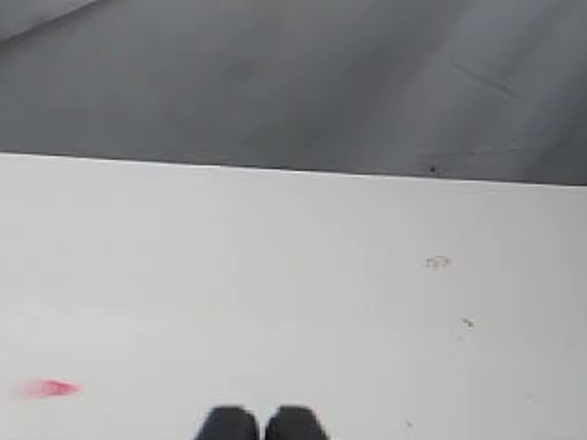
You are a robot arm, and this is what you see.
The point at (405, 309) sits 21 in from the camera.
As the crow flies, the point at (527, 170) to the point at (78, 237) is 24 in.
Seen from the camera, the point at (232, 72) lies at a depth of 39 in.
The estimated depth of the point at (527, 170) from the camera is 41 in.
